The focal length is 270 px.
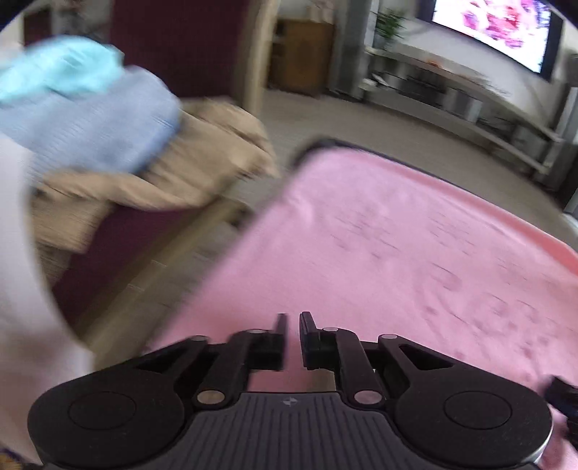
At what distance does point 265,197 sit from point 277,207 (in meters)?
0.024

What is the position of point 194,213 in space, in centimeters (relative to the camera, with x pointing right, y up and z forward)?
(-8.8, 3.6, 23.1)

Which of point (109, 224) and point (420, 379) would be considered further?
point (109, 224)

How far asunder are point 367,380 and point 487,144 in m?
2.301

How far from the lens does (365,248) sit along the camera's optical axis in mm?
241

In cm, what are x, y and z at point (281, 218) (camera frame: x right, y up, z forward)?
(-0.9, 3.4, 25.8)

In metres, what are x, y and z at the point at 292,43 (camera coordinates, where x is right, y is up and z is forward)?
(0.005, 1.522, 1.517)

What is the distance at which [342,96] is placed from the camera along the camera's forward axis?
5.925ft

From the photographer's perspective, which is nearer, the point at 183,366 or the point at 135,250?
the point at 183,366

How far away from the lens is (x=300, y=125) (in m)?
1.350

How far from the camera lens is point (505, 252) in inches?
10.22

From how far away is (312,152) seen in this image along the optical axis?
36.5cm

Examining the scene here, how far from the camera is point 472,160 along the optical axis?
55.23 inches

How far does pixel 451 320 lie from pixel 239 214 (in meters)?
0.227

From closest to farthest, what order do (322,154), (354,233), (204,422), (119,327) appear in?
1. (204,422)
2. (119,327)
3. (354,233)
4. (322,154)

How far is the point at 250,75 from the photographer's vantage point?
0.253m

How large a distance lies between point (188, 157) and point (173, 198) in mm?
43

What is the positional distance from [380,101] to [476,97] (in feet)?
2.567

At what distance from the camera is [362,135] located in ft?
4.450

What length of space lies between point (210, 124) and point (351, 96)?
196.7cm

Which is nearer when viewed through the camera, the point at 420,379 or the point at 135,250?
the point at 420,379

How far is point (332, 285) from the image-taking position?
0.694 ft

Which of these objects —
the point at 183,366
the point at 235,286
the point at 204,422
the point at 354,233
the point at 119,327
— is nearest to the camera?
the point at 204,422
